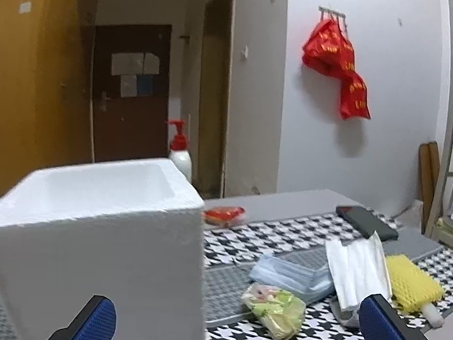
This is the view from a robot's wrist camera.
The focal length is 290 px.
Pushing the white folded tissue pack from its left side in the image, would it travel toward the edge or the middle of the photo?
The edge
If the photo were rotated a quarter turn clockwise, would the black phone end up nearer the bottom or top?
Bottom
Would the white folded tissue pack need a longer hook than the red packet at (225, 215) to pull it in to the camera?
No
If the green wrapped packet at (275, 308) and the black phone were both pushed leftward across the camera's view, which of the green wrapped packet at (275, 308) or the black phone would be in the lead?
The green wrapped packet
